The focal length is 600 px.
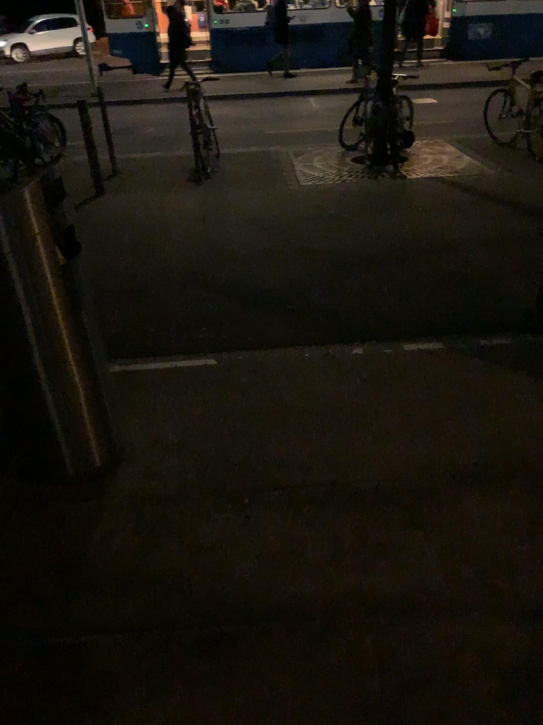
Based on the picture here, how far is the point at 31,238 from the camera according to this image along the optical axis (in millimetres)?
1716

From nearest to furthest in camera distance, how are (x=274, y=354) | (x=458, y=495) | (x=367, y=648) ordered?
1. (x=367, y=648)
2. (x=458, y=495)
3. (x=274, y=354)

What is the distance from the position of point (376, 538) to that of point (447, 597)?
10.6 inches

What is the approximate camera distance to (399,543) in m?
1.80

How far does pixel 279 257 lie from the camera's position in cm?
441

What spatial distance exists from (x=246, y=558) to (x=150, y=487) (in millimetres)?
478

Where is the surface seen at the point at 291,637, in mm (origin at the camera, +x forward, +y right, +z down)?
(1552, 55, 732)

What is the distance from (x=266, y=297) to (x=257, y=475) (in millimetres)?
1899

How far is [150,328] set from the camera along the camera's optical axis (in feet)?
11.5

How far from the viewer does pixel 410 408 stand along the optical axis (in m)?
2.39

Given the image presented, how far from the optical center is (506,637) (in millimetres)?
1520

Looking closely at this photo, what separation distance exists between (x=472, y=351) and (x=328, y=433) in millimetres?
920

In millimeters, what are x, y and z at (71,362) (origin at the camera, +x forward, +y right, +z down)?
(1922, -641, 25)

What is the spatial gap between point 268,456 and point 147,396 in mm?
696

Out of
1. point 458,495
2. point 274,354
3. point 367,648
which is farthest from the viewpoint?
point 274,354

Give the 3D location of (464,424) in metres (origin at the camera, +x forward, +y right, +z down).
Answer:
(2.27, 0.74, 0.27)

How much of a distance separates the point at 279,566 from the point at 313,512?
24 cm

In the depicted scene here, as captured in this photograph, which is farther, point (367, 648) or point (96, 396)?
point (96, 396)

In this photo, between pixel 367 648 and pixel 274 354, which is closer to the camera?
pixel 367 648

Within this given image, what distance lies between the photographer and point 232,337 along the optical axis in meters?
3.36

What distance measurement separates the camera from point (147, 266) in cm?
439

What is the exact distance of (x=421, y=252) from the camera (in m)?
4.39
